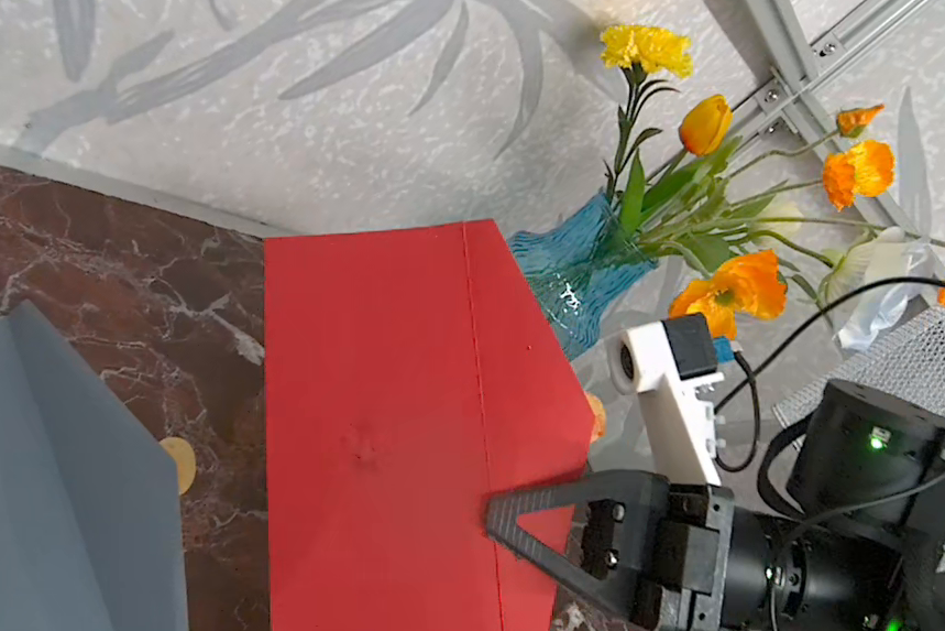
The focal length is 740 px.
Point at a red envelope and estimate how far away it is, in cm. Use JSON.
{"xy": [421, 389], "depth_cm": 35.6}
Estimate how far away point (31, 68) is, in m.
0.430
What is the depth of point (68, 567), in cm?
33.0
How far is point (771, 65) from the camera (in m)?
0.779
